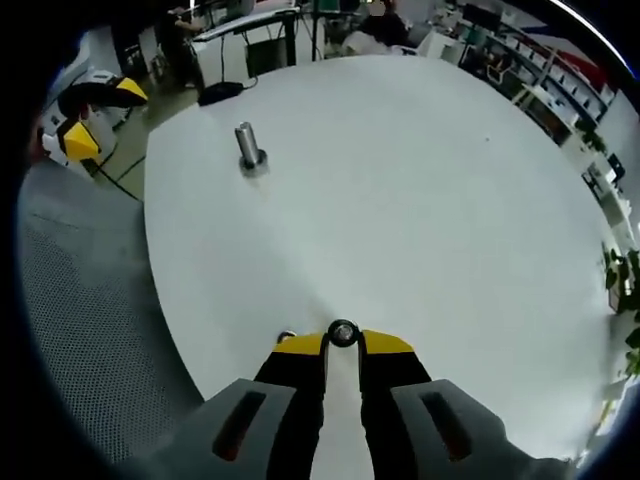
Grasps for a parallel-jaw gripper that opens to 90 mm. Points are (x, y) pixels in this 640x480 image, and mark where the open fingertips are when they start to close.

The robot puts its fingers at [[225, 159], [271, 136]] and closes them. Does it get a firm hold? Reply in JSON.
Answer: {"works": true}

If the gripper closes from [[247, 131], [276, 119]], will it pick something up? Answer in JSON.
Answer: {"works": false, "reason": "misses"}

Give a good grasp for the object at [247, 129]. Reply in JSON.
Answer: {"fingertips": [[227, 147], [273, 147]]}

